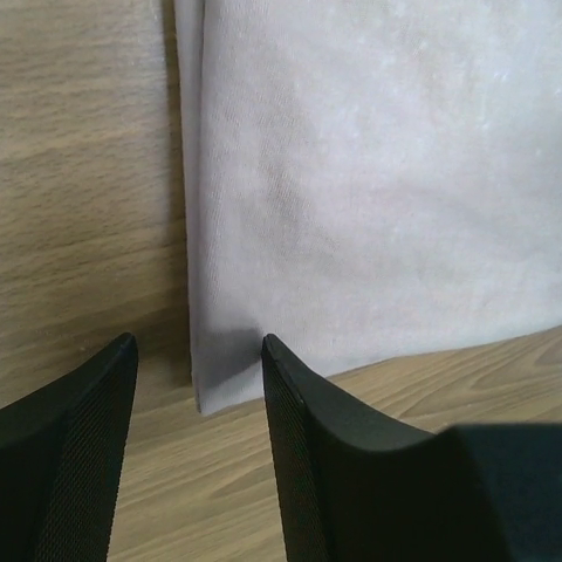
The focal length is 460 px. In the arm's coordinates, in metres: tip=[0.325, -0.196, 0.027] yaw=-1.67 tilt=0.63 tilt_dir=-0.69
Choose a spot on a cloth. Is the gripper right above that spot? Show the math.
Cloth: pixel (385, 151)
Spot straight below the gripper: (196, 344)
Offset right in the picture ≈ 0.066 m
Offset up in the picture ≈ 0.059 m
Picture right, in the arm's axes = (cos(yaw), sin(yaw)) = (cos(-1.67), sin(-1.67)) = (-0.099, -0.995)
Picture up, in the arm's axes = (-sin(yaw), cos(yaw)) = (0.995, -0.099)
Move = offset right · picture right + offset up · picture up = 0.066 · (-0.099, -0.995) + 0.059 · (0.995, -0.099) = (0.052, -0.072) m
Goal = tip + move = (0.325, -0.196) + (0.052, -0.072) = (0.377, -0.268) m
Length of the move = √(0.052² + (-0.072)²) = 0.089 m
Lined up (within 0.02 m)? 0.089 ≥ 0.02, so no
